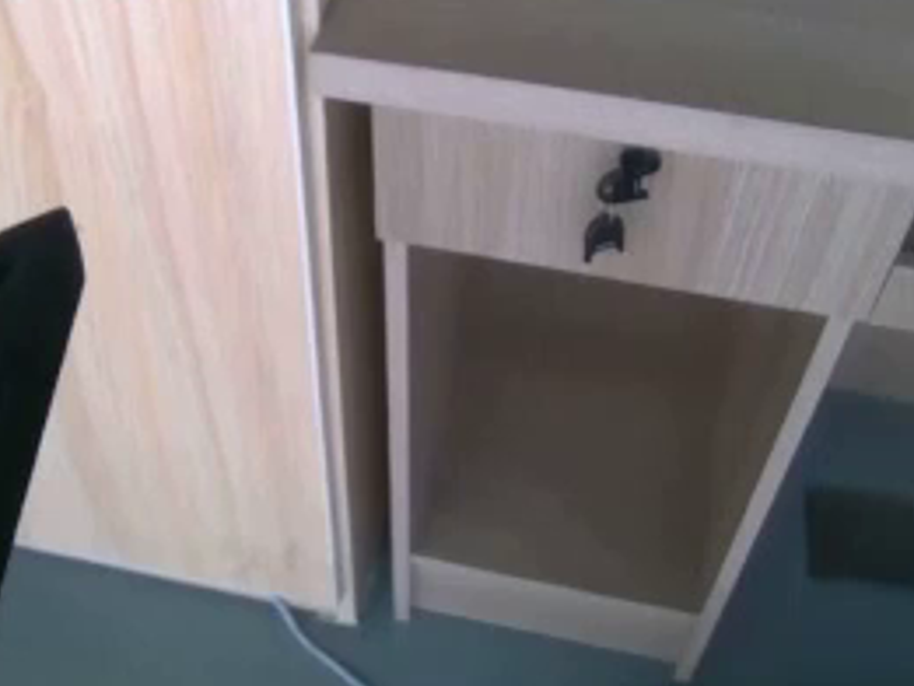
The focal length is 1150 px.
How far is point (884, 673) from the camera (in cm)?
107.8
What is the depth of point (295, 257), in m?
0.705
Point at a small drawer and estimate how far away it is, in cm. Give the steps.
Pixel: (747, 232)
Edge pixels: (377, 176), (893, 254)
Span in the image = √((893 − 377)² + (254 − 176)²) = 522 px
Real span ≈ 28.8 cm
Distance from the camera = focal length × real span ÷ span in the image = 1150 × 28.8 ÷ 522 = 63.4 cm
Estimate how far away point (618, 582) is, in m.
1.017
